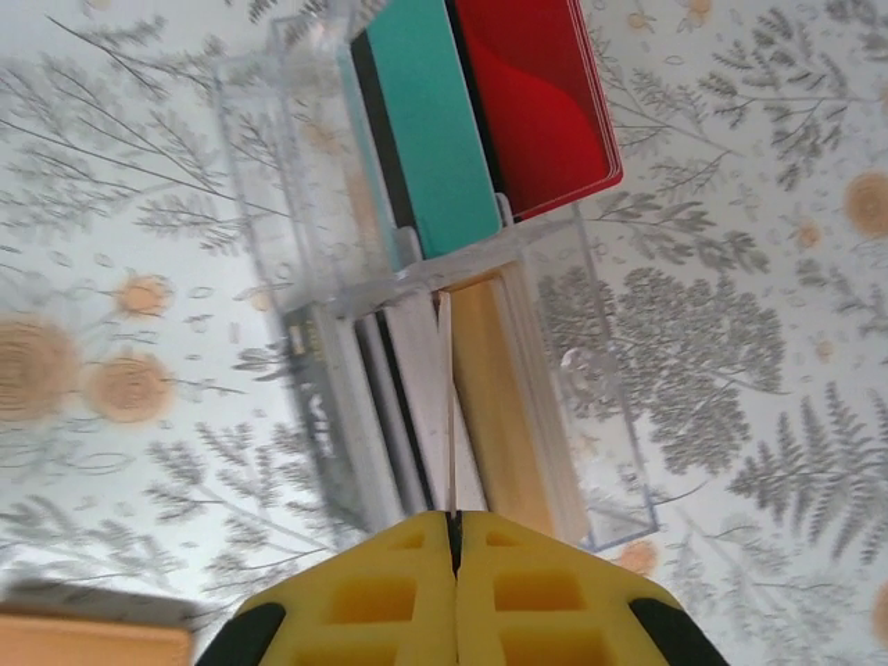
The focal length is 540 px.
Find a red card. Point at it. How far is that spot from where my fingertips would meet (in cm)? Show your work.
Where the fingertips would meet: pixel (454, 539), depth ≈ 9.3 cm
Red card: pixel (529, 49), depth ≈ 15.4 cm
Forward = object depth - fingertip depth = 15.4 - 9.3 = 6.1 cm
Right of the fingertips ≈ 2.2 cm
Down from the fingertips ≈ -11.7 cm
Straight-line distance = √(forward² + right² + down²) = √(6.1² + 2.2² + (-11.7)²) = 13.4 cm
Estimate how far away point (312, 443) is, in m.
0.237
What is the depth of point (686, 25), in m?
0.294
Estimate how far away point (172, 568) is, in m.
0.222
